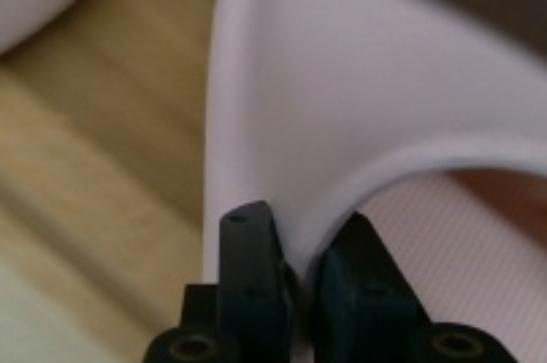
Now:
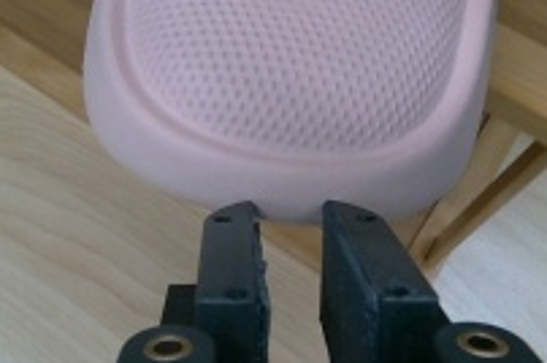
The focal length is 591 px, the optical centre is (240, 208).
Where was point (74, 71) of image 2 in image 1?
[38, 244]
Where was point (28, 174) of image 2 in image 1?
out of view
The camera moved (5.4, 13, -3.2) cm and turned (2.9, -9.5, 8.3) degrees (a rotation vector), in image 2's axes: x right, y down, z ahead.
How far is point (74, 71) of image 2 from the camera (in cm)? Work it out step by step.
In image 1: (38, 244)
Lens distortion: small
Corrected for the turn = (38, 244) rotated by (-2.9, 9.5, -8.3) degrees = (150, 293)
Parallax in y = 293 − 71 = 222 px
Pixels from centre = 293 − 208 = 85 px
Depth = (focal length × move down − pixels from centre × move ahead) / parallax = (591 × 13 − 85 × (-3.2)) / 222 = (7683 − (-272)) / 222 = 7955 / 222 = 35.8 cm
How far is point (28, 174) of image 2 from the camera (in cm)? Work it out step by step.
In image 1: out of view, so can't triangulate
Depth by eye ≈ 34.5 cm
